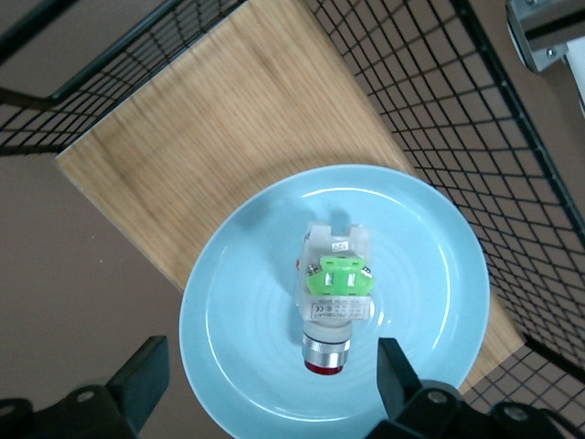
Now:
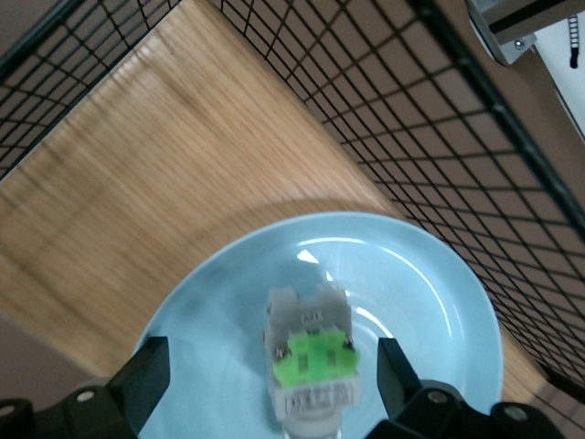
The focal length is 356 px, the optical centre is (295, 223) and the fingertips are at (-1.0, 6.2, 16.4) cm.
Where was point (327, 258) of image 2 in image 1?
[355, 205]
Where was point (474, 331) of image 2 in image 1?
[468, 289]
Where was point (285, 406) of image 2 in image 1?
[311, 310]
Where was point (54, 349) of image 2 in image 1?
[135, 245]
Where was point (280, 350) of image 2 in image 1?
[312, 268]
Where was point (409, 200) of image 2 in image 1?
[430, 166]
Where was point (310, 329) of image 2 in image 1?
[338, 255]
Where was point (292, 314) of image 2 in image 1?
[325, 241]
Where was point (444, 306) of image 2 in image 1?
[447, 262]
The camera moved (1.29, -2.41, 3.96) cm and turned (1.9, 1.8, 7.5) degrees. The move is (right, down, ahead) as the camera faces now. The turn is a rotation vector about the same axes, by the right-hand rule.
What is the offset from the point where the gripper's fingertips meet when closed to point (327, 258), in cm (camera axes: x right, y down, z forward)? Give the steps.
Same point in image 1: (355, 205)
Lens distortion: small
With the camera's turn undone = (355, 205) rotated by (-1.9, -1.8, -7.5) degrees = (341, 210)
Shift in y = 210 − 258 = -48 px
Pixels from centre = 210 − 223 = -13 px
Depth = (focal length × move down − pixels from centre × move ahead) ÷ shift = (356 × (-2.41) − (-13) × 3.96) ÷ (-48) = (-857.96 − (-51.48)) ÷ (-48) = -806.48 ÷ (-48) = 16.8 cm
Right of the camera = (x − centre x) × depth ÷ focal length = (327 − 295) × 16.8 ÷ 356 = 1.5 cm
Down from the camera = (y − centre y) × depth ÷ focal length = (258 − 223) × 16.8 ÷ 356 = 1.7 cm
Offset = (right, down, depth) − fingertips = (1.5, 1.7, 16.8) − (-1.0, 6.2, 16.4) = (2.5, -4.5, 0.4) cm
Between the fingers? no
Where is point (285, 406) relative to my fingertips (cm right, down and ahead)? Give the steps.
Same point in image 1: (311, 310)
Lens distortion: small
With the camera's turn undone = (311, 310) rotated by (-1.9, -1.8, -7.5) degrees = (312, 320)
Shift in y = 320 − 406 = -86 px
Pixels from centre = 320 − 223 = 97 px
Depth = (focal length × move down − pixels from centre × move ahead) ÷ shift = (356 × (-2.41) − 97 × 3.96) ÷ (-86) = (-857.96 − 384.12) ÷ (-86) = -1242.08 ÷ (-86) = 14.4 cm
Right of the camera = (x − centre x) × depth ÷ focal length = (285 − 295) × 14.4 ÷ 356 = -0.4 cm
Down from the camera = (y − centre y) × depth ÷ focal length = (406 − 223) × 14.4 ÷ 356 = 7.4 cm
Offset = (right, down, depth) − fingertips = (-0.4, 7.4, 14.4) − (-1.0, 6.2, 16.4) = (0.6, 1.2, -2.0) cm
Between the fingers? maybe
